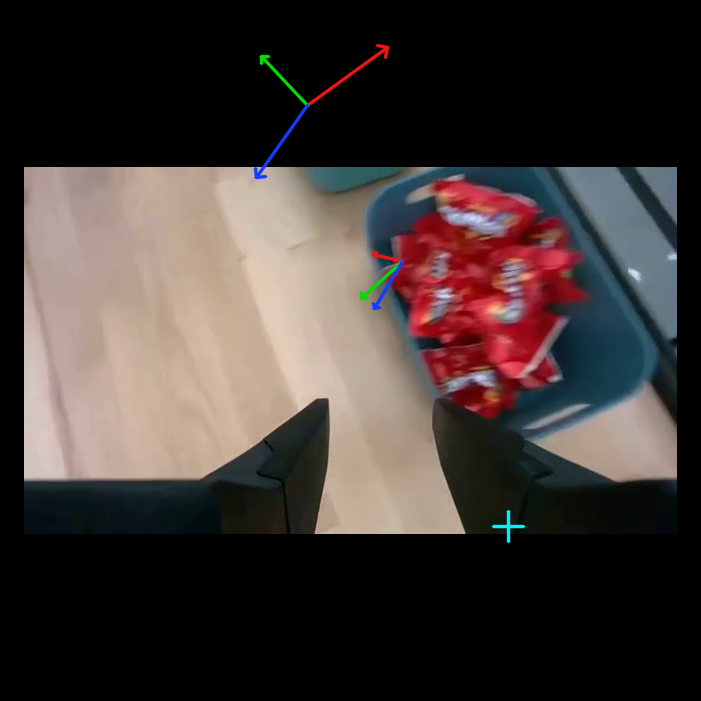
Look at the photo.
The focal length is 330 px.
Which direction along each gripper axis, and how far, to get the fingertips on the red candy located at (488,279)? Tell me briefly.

I'd say 95 mm right, 19 mm up and 165 mm forward.

